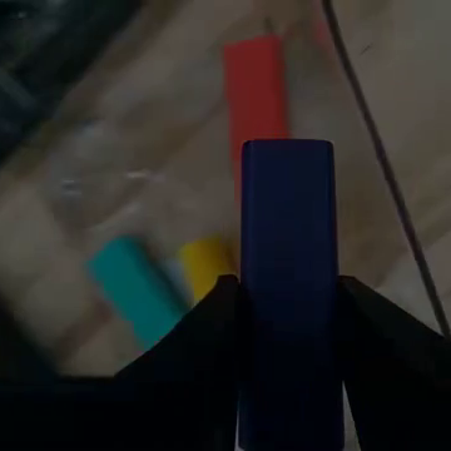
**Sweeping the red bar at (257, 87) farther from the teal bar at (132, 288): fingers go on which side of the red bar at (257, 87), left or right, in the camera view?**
Left.

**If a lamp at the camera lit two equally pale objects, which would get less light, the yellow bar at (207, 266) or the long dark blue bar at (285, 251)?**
The yellow bar.

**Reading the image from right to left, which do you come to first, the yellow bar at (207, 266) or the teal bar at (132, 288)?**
The yellow bar.

